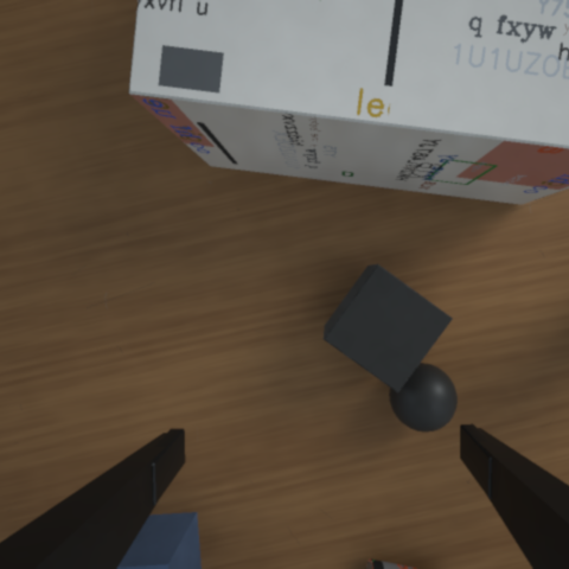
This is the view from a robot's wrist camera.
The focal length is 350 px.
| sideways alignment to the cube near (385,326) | Right by 32 mm. |
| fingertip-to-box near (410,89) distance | 141 mm. |
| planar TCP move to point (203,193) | Left by 78 mm, up by 117 mm. |
